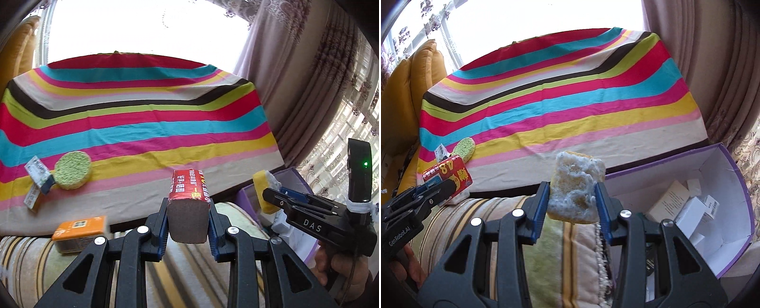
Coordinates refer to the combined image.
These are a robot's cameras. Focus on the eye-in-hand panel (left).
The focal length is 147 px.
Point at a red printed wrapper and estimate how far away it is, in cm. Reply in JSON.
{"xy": [190, 187], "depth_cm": 10.0}
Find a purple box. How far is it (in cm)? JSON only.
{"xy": [291, 180], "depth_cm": 41.9}
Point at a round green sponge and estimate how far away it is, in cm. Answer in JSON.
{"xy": [72, 171], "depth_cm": 19.2}
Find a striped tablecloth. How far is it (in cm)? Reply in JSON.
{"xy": [142, 132], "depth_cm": 32.5}
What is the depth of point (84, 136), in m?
0.268
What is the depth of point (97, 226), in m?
0.137
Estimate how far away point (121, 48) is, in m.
0.437
